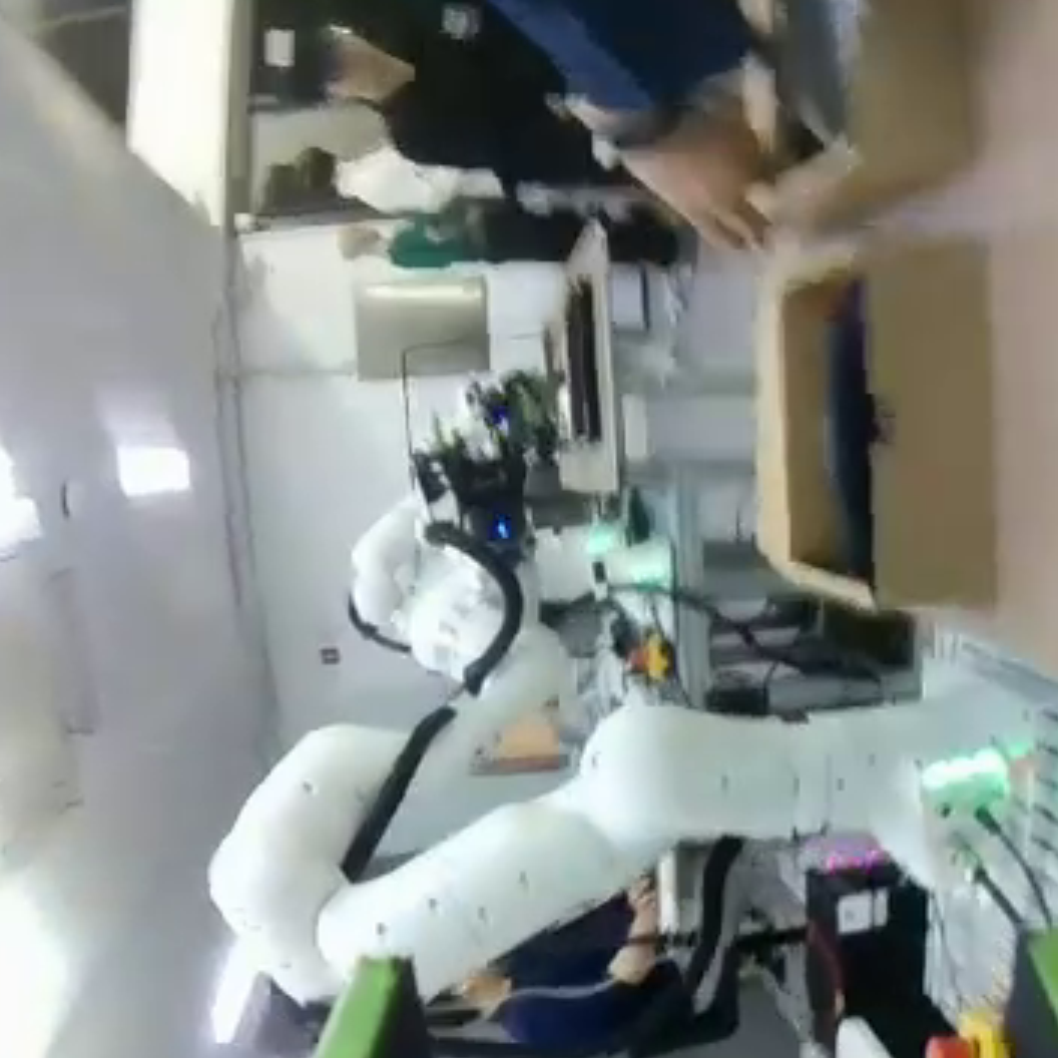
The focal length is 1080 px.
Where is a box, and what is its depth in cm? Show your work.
Pixel: (927, 284)
Edge pixels: (877, 241), (877, 605)
Size in pixels = 605 - 241 = 364 px
Actual size ~ 22.7 cm
Depth = focal length * actual size / size in pixels = 1080 * 22.7 / 364 = 67.4 cm
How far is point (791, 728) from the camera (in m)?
0.954
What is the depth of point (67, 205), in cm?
350.4
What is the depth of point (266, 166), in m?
5.257
